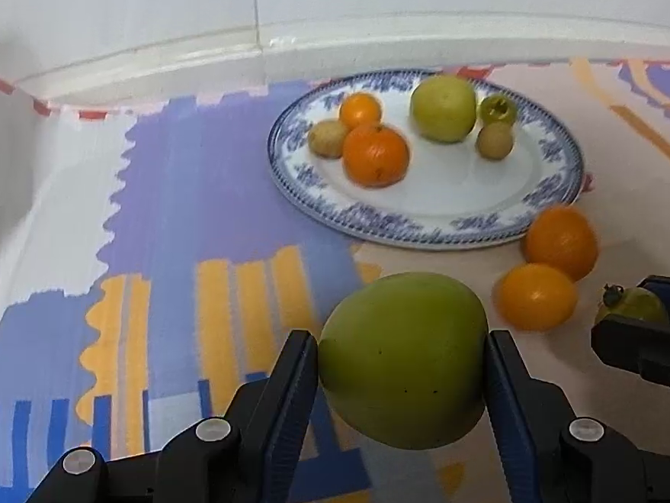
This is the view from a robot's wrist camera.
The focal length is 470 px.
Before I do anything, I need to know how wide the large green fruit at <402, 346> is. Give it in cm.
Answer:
Approx. 4 cm
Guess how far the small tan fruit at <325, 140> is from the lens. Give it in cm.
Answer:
Approx. 30 cm
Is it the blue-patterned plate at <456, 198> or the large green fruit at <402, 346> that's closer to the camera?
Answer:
The large green fruit
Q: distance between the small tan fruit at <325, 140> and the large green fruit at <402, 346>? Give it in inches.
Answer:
Approx. 9 in
